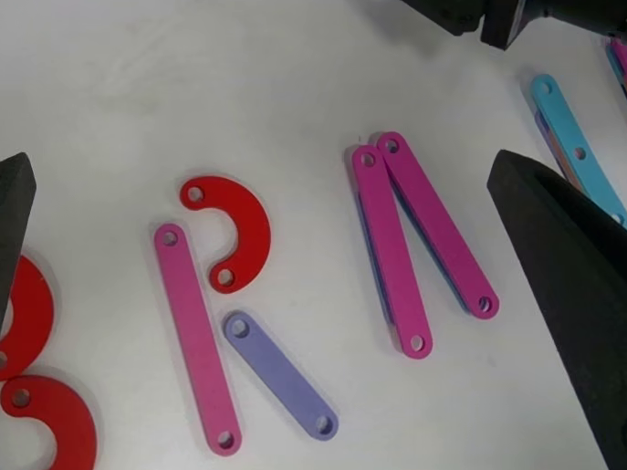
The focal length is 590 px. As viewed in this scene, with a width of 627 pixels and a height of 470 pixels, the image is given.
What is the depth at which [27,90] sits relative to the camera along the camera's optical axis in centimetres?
31.0

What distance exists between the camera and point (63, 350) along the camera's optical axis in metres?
0.299

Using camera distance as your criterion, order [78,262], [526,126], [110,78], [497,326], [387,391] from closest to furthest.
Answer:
1. [78,262]
2. [110,78]
3. [387,391]
4. [497,326]
5. [526,126]

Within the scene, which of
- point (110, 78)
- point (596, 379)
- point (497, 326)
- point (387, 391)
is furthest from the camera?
point (497, 326)

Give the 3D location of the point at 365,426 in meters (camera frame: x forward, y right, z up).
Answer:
(0.355, 0.028, -0.109)

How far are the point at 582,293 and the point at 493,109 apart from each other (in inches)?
13.50

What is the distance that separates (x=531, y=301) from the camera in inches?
16.04

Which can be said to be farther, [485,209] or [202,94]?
[485,209]

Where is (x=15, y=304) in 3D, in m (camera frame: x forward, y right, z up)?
(0.286, -0.153, -0.036)

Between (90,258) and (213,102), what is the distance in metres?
0.118

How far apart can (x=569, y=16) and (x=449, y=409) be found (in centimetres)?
23.2

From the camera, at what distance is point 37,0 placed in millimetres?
319

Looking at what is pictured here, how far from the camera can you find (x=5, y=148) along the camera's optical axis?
301mm

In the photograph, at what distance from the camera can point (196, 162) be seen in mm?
339

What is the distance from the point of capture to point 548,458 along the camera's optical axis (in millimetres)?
394

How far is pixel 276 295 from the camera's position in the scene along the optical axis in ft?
1.135

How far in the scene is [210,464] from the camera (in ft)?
1.047

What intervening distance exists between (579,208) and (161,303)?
251 mm

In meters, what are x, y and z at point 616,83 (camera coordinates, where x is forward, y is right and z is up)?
(0.463, 0.220, 0.113)

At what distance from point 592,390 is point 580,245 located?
0.89 inches

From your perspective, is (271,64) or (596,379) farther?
(271,64)

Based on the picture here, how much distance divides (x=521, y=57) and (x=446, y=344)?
212mm

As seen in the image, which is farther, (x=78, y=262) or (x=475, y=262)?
(x=475, y=262)
